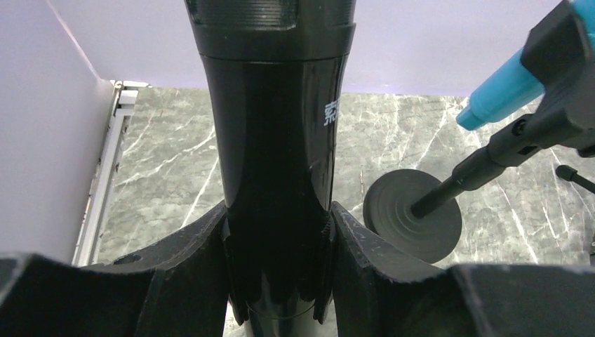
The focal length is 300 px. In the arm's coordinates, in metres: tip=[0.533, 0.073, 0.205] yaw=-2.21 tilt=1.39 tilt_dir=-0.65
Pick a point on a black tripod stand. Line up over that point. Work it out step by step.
Black tripod stand: pixel (412, 213)
Going straight down, the gripper lands at: (284, 205)
Offset right in the picture ≈ 0.143 m
Offset up in the picture ≈ 0.063 m (measured in the arm's xy plane; from this camera angle, the point appears below the landing spot)
Picture right, in the arm's axes = (cos(yaw), sin(yaw)) = (cos(-2.21), sin(-2.21)) = (-0.597, -0.803)
Picture up, in the arm's axes = (-sin(yaw), cos(yaw)) = (0.803, -0.597)
Move = offset right · picture right + offset up · picture up = 0.143 · (-0.597, -0.803) + 0.063 · (0.803, -0.597) = (-0.035, -0.152) m
Target = tip + move = (0.533, 0.073) + (-0.035, -0.152) = (0.498, -0.079) m
Length of the move = √((-0.035)² + (-0.152)²) = 0.156 m
Lined up to begin with (within 0.02 m)? 0.156 ≥ 0.02, so no
